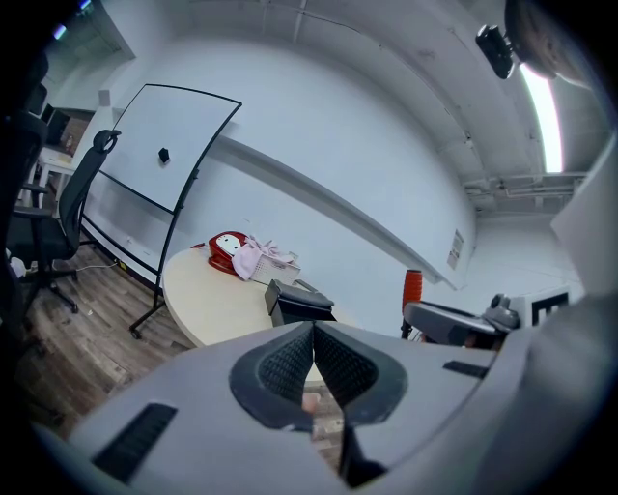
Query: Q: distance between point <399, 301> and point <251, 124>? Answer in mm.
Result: 2364 mm or so.
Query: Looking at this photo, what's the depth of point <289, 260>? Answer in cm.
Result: Close to 87.0 cm.
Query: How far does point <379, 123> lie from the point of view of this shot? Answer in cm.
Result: 111.6 cm, roughly.
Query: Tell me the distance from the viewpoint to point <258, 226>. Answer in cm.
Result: Depth: 111.7 cm.
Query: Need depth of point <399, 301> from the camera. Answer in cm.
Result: That's 161.0 cm.
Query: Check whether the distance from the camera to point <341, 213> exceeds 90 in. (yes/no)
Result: no
